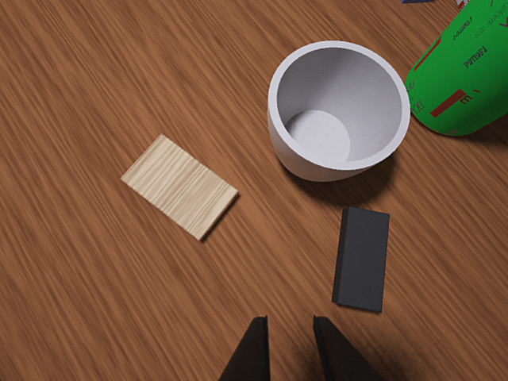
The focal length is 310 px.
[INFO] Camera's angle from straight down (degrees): 15
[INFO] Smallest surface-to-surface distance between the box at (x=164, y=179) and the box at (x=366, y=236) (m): 0.079
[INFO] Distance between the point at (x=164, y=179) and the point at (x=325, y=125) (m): 0.129
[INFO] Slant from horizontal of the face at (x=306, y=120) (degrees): 0
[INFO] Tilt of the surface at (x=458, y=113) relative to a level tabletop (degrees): 90
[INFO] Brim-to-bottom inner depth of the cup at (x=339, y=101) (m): 0.059
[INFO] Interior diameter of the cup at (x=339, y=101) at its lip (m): 0.074
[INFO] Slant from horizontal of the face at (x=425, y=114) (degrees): 90
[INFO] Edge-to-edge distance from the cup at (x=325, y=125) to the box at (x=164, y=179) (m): 0.037
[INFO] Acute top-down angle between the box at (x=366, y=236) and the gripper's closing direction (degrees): 79
